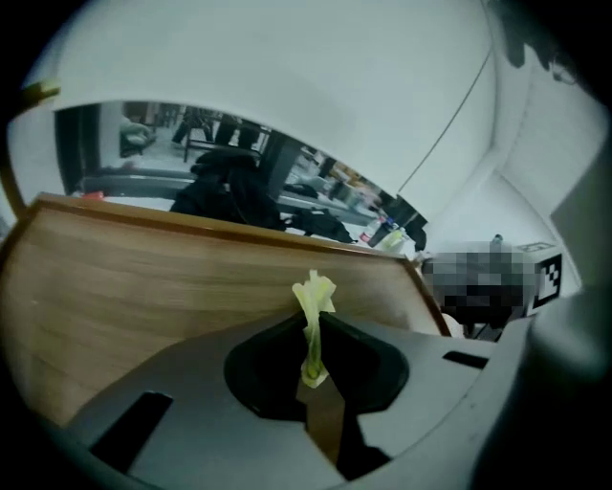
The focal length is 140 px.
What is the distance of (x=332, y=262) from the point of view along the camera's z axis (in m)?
0.186

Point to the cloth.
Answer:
(314,321)

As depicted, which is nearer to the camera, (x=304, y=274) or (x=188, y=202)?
(x=304, y=274)

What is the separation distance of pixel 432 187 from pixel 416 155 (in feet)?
2.196

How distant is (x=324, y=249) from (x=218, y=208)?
40.4 centimetres

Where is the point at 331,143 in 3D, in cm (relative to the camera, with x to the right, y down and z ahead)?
(8.1, -37.3, 47.0)

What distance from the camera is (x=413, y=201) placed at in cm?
113.1

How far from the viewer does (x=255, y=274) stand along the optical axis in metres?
0.124

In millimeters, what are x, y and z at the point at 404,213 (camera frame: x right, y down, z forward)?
(1171, -365, 1570)

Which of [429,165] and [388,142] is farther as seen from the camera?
[429,165]

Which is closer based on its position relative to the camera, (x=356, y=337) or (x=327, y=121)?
(x=356, y=337)

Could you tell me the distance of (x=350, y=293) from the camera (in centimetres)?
16.7

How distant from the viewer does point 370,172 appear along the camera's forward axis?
0.665 m

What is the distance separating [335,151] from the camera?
1.653 ft

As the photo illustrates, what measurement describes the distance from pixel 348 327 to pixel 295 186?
0.967 meters

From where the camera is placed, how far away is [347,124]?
433 millimetres

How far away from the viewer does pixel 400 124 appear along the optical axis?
19.65 inches

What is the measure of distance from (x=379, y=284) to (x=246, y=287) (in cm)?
18.9
